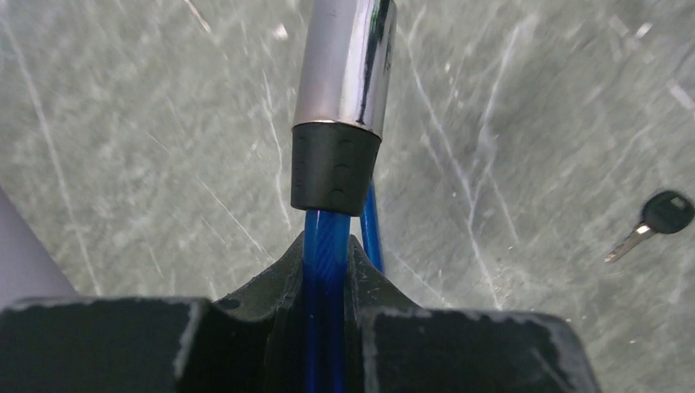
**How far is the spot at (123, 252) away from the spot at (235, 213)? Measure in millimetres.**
Approx. 128 millimetres.

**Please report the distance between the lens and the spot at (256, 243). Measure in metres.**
Approx. 0.310 metres.

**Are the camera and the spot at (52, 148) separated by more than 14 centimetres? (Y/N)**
Y.

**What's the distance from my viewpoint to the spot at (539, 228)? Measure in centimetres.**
Approx. 26.1 centimetres.

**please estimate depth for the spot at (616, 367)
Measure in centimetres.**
Approx. 25.8 centimetres.

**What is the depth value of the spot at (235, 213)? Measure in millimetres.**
Approx. 311 millimetres.

